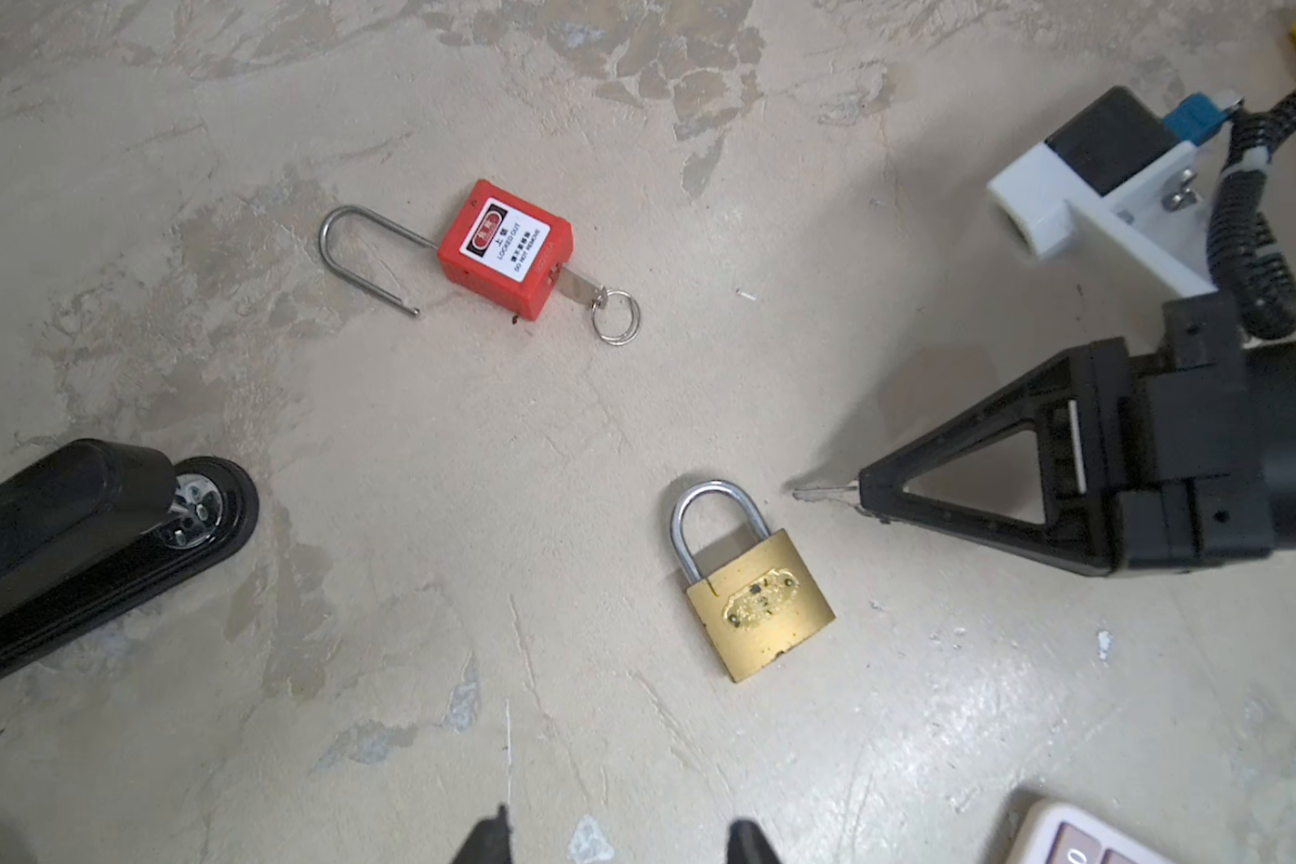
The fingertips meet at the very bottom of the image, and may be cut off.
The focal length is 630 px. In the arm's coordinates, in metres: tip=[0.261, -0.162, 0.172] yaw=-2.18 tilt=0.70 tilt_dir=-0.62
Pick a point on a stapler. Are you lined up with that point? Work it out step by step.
Stapler: pixel (15, 574)
Where the gripper would land if lowered straight down: (608, 736)
Error right in the picture ≈ -0.193 m
Error up in the picture ≈ 0.054 m
Picture right, in the arm's axes = (cos(yaw), sin(yaw)) = (cos(-2.18), sin(-2.18)) = (-0.572, -0.820)
Picture up, in the arm's axes = (-sin(yaw), cos(yaw)) = (0.820, -0.572)
Move = error right × picture right + error up × picture up = -0.193 × (-0.572, -0.820) + 0.054 × (0.820, -0.572) = (0.155, 0.127) m
New position = tip + move = (0.261, -0.162) + (0.155, 0.127) = (0.416, -0.035) m
Distance to move = √(0.155² + 0.127²) = 0.200 m
Lined up (within 0.02 m)? 0.200 ≥ 0.02, so no
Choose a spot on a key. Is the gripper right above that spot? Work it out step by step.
Key: pixel (819, 490)
Where the gripper would land if lowered straight down: (608, 736)
Error right in the picture ≈ 0.091 m
Error up in the picture ≈ 0.094 m
Picture right, in the arm's axes = (cos(yaw), sin(yaw)) = (cos(-2.18), sin(-2.18)) = (-0.572, -0.820)
Picture up, in the arm's axes = (-sin(yaw), cos(yaw)) = (0.820, -0.572)
Move = error right × picture right + error up × picture up = 0.091 × (-0.572, -0.820) + 0.094 × (0.820, -0.572) = (0.025, -0.128) m
New position = tip + move = (0.261, -0.162) + (0.025, -0.128) = (0.286, -0.290) m
Distance to move = √(0.025² + (-0.128)²) = 0.130 m
Lined up (within 0.02 m)? 0.130 ≥ 0.02, so no
